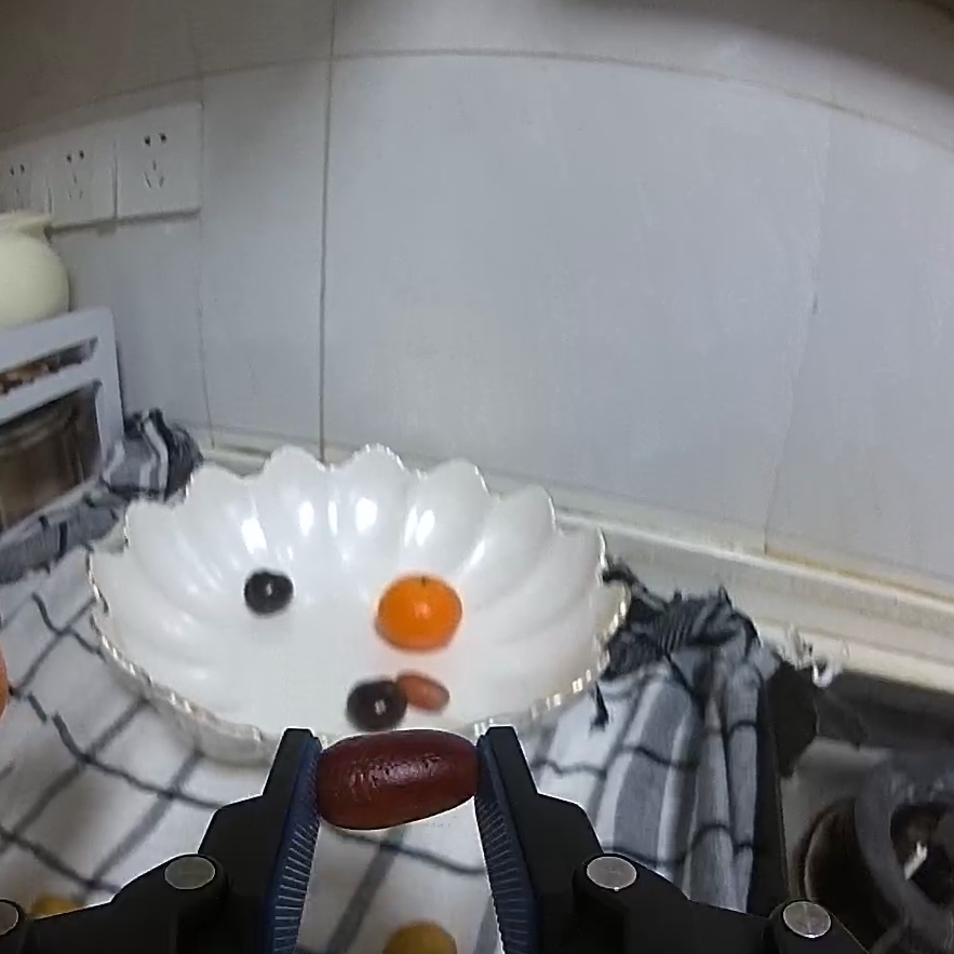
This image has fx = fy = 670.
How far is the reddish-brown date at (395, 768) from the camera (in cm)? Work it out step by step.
Physical size: about 1.7 cm
Endpoints: (392, 732), (401, 824)
Size in pixels = sqrt((401 - 392)^2 + (824 - 732)^2) = 92 px
Distance = focal length * physical size / size in pixels = 670 * 1.7 / 92 = 12.4 cm
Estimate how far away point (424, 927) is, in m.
0.215
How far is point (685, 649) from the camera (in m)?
0.360
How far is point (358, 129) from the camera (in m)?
0.383
